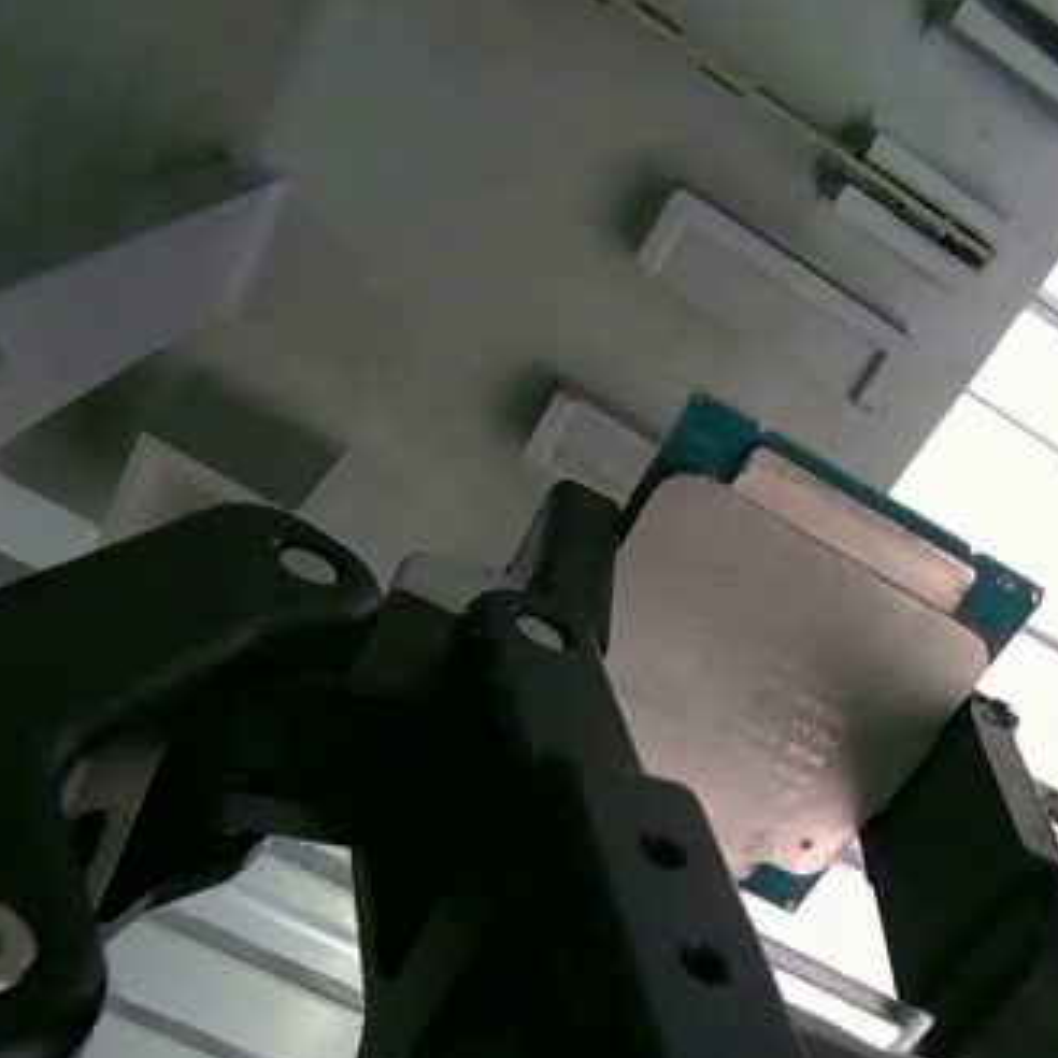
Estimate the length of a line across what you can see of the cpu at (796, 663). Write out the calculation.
True size: about 4.3 cm
Edges: (621, 528), (917, 757)
Apparent size = sqrt((917 - 621)^2 + (757 - 528)^2) = 374 px
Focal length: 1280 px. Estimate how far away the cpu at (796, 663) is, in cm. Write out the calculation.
Distance from the camera = focal length * true size / apparent size = 1280 * 4.3 / 374 = 14.7 cm
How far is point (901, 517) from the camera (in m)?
0.136
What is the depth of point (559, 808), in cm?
8.5
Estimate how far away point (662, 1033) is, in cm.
6.9
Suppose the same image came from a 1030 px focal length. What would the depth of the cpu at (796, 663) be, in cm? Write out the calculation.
Distance from the camera = focal length * true size / apparent size = 1030 * 4.3 / 374 = 11.8 cm
